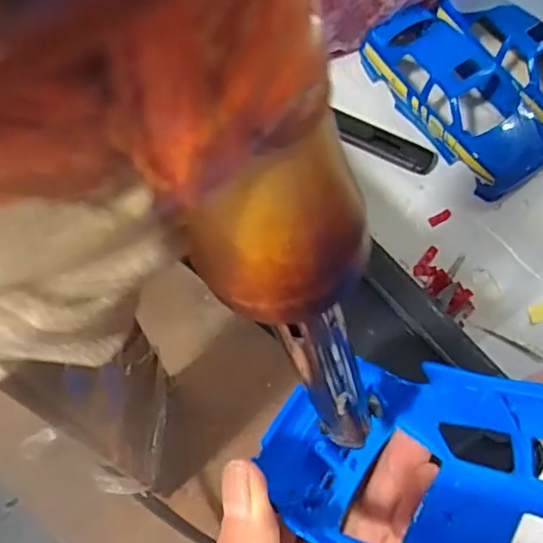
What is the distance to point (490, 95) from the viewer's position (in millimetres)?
391

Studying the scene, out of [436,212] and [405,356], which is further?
[436,212]

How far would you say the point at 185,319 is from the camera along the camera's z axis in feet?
0.796

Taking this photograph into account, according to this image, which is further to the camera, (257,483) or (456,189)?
(456,189)

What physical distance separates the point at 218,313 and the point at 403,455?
0.091m

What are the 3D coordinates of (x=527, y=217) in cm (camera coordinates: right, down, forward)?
(14.9, -3.1, 35.8)

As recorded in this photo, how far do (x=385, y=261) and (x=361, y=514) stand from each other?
0.363 feet

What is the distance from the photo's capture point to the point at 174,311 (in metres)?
0.243

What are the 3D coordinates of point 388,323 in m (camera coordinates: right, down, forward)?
(0.047, 0.021, 0.249)

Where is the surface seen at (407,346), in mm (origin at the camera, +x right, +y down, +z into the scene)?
(54, 30, 245)

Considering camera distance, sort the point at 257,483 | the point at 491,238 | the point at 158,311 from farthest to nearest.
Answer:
the point at 491,238
the point at 158,311
the point at 257,483

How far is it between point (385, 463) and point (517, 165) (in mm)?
230

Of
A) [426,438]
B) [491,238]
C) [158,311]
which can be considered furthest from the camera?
[491,238]

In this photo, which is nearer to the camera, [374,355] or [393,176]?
[374,355]

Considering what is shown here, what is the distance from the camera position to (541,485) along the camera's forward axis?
0.157 metres

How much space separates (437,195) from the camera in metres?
0.370

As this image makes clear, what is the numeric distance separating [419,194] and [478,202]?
1.36 inches

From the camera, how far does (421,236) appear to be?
36.0 centimetres

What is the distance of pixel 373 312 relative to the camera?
250 mm

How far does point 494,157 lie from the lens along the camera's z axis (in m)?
0.359

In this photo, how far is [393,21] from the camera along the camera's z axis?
38.9 cm

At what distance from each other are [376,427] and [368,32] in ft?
0.910
